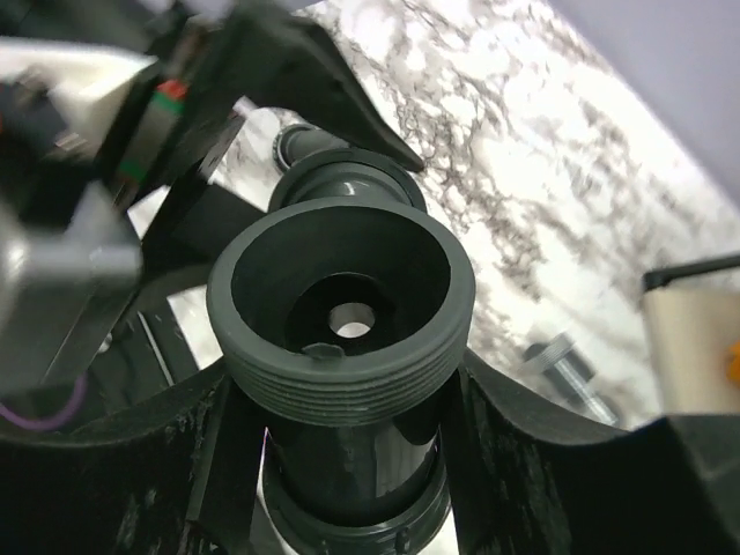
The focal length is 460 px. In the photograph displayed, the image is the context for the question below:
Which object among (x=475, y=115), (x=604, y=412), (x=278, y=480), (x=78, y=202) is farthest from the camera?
(x=475, y=115)

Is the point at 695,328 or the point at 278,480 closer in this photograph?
the point at 278,480

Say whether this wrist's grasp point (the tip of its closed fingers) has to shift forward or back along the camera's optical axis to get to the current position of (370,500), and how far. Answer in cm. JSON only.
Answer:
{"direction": "back", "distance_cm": 3.0}

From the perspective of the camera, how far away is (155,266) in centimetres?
15.6

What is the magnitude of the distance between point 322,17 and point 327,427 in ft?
2.360

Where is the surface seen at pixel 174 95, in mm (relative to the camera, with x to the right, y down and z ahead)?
(-52, -48, 116)

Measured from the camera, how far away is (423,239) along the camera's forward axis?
0.113 metres

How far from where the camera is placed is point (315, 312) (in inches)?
5.37

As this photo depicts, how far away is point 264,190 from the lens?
0.569 meters

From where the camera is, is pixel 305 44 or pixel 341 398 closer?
pixel 341 398

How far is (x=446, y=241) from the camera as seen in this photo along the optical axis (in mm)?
109

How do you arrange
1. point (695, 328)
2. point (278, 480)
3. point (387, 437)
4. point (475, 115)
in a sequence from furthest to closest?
1. point (475, 115)
2. point (695, 328)
3. point (278, 480)
4. point (387, 437)

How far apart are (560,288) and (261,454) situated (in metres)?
0.502

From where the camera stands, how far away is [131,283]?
91 millimetres

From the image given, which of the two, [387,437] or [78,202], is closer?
[78,202]

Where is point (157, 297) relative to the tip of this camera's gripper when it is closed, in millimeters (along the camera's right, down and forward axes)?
(-71, -13, 13)

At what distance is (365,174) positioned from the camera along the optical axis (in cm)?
18.1

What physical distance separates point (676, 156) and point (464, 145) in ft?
1.017

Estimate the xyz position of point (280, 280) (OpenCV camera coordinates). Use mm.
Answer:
(-25, 0, 122)

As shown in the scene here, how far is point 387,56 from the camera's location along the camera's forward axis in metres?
0.658

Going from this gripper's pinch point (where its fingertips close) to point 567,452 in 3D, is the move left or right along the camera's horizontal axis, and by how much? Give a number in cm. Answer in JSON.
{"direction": "right", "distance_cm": 2.7}

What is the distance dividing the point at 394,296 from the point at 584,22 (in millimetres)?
769

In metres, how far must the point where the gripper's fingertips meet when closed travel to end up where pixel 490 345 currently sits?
0.405

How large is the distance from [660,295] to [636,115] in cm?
29.2

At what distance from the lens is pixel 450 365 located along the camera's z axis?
9.5 cm

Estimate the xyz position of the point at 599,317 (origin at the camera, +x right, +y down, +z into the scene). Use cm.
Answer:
(27.4, 4.5, 54.6)
